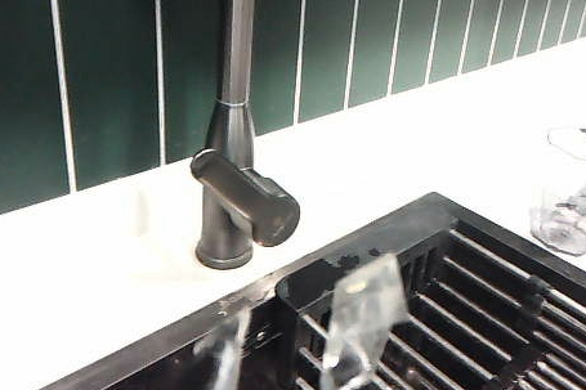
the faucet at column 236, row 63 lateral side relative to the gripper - Left.
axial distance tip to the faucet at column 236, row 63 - 32.1 cm.
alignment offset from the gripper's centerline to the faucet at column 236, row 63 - Left by 6.7 cm, then down by 9.3 cm.
